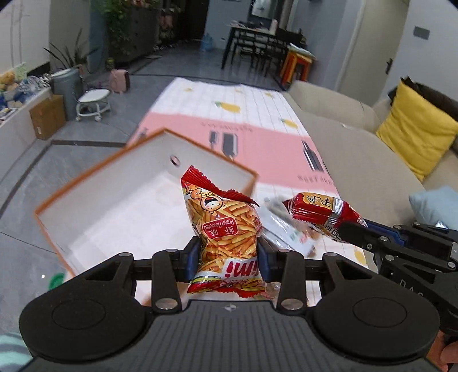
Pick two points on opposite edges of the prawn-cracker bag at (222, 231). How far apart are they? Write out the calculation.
Actual size ≈ 4.3 cm
Opposite edges: (195, 233), (261, 229)
Size in the image = √((261 − 195)² + (233 − 229)²) = 66 px
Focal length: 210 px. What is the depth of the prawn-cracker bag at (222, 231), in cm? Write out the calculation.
Distance from the camera = focal length × actual size / size in the image = 210 × 4.3 / 66 = 13.7 cm
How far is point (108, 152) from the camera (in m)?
1.107
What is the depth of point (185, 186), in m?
0.139
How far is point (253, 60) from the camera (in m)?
3.344
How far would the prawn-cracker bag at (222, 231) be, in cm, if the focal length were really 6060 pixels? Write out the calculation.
Distance from the camera = focal length × actual size / size in the image = 6060 × 4.3 / 66 = 394.8 cm
